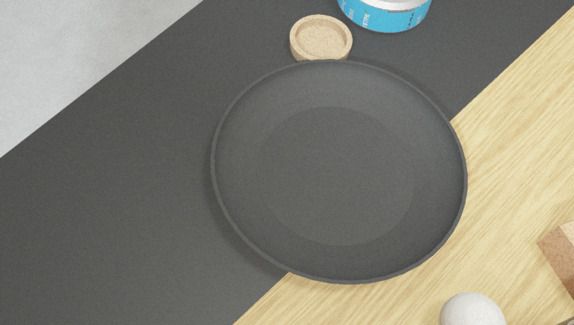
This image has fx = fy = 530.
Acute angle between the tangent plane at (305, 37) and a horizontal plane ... 0 deg
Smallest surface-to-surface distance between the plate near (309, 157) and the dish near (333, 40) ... 0.011 meters
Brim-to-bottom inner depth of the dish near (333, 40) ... 0.008 meters
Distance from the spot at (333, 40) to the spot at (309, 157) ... 0.120 meters
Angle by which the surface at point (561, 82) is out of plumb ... 90 deg
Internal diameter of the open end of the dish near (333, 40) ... 0.044 meters
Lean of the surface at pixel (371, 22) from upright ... 0 deg
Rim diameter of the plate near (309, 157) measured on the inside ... 0.179 meters
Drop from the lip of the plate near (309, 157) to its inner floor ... 0.019 meters
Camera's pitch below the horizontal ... 60 deg
